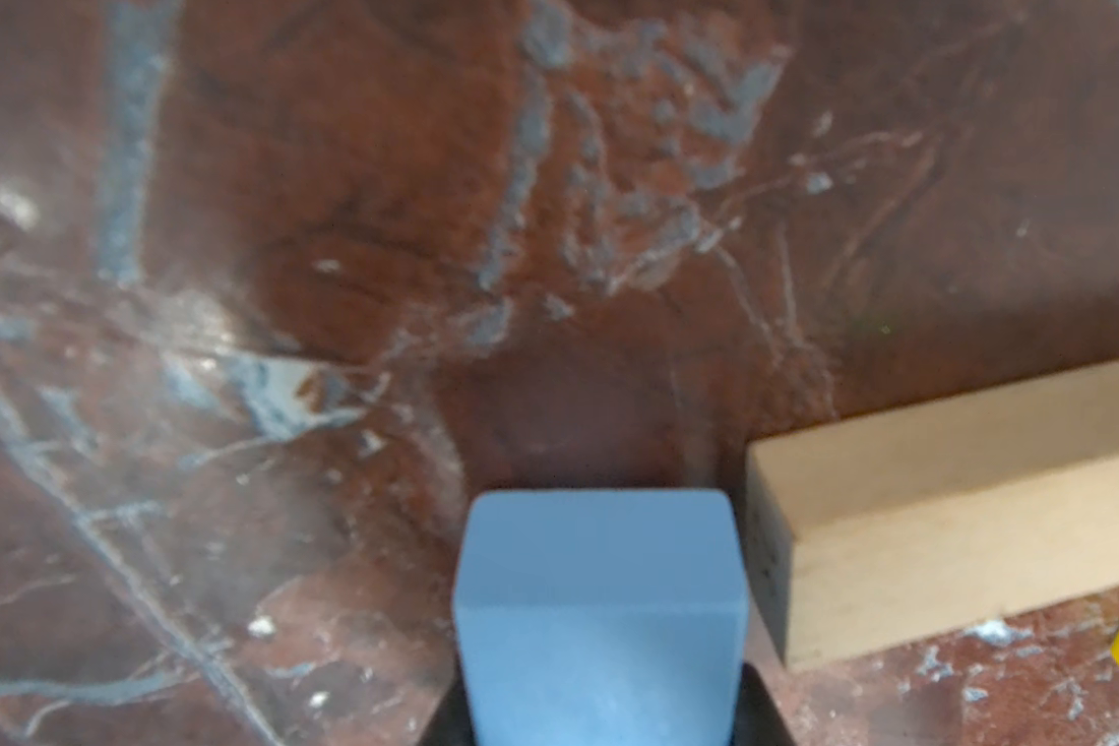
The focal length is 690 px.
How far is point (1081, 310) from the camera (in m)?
0.084
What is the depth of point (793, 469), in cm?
7.9
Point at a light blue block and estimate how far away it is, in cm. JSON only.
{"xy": [600, 585], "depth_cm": 6.8}
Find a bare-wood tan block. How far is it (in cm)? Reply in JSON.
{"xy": [931, 517], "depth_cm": 7.5}
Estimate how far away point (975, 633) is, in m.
0.115
